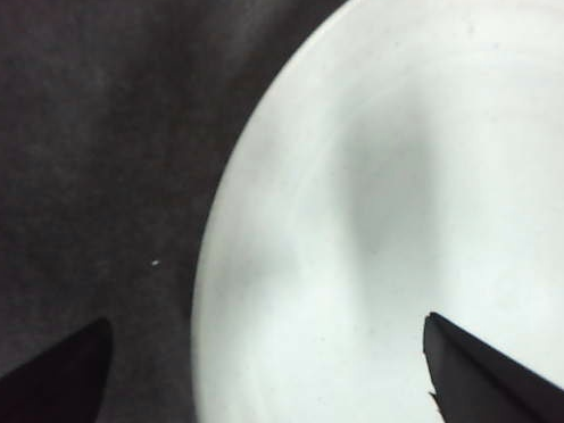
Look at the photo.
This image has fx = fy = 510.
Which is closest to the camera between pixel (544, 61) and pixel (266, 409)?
pixel (266, 409)
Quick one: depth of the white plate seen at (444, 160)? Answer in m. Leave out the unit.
0.159
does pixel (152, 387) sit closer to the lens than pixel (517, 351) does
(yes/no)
Yes.
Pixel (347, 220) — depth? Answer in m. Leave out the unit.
0.151
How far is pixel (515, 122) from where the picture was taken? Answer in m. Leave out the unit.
0.164
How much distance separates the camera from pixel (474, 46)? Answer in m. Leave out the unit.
0.153
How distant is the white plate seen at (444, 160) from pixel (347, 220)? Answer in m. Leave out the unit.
0.036
